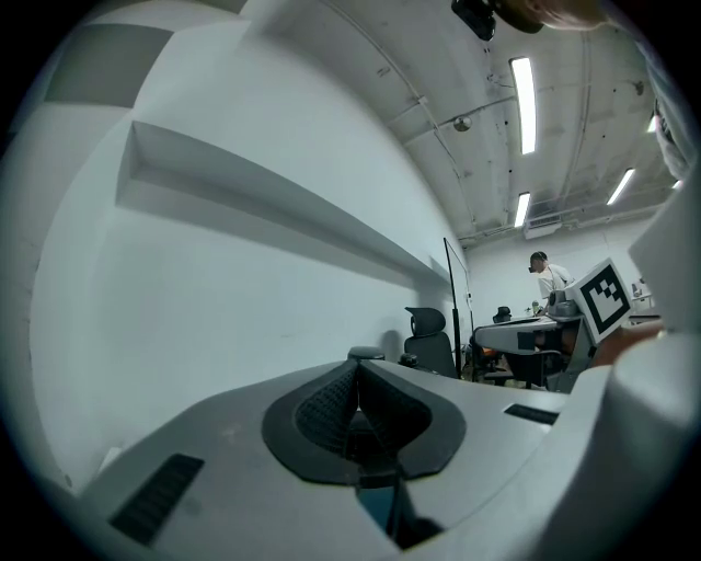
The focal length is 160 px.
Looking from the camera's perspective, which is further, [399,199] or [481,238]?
[481,238]

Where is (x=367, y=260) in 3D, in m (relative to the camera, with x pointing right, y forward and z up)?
(0.081, 0.892, 0.109)

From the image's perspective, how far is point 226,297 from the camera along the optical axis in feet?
1.269

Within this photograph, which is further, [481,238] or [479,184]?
[481,238]

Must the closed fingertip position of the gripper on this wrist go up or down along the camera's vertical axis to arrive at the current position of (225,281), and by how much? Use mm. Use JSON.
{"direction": "up", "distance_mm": 51}

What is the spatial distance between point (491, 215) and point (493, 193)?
754mm

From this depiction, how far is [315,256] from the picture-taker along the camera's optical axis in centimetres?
64.3

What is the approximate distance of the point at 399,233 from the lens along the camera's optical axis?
0.881 m

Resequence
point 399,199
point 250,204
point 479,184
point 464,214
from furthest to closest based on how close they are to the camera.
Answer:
point 464,214, point 479,184, point 399,199, point 250,204

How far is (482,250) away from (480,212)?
1.369 meters

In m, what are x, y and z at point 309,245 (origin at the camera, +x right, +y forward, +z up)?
(-0.168, 0.629, 0.134)

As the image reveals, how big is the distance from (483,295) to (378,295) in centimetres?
406.3

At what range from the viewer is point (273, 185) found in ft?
1.392

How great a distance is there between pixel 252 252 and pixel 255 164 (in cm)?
25.2

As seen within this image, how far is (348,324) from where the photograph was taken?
0.703 meters

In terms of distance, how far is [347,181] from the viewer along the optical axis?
613 mm

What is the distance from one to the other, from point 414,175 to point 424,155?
564 millimetres

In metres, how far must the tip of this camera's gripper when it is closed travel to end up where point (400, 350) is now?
0.993

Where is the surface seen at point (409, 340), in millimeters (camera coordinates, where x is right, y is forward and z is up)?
(258, 711, -274)

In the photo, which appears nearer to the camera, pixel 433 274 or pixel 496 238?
pixel 433 274

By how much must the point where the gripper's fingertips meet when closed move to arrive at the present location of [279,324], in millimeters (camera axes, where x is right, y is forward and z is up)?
(-236, 377, -87)

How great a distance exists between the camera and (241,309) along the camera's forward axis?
0.412 meters

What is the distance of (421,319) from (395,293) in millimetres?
295

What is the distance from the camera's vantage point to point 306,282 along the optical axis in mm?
589

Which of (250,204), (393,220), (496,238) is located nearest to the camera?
(250,204)

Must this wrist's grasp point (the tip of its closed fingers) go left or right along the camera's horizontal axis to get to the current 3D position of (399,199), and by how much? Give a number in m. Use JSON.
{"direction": "right", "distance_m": 0.300}

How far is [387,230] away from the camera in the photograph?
0.780 meters
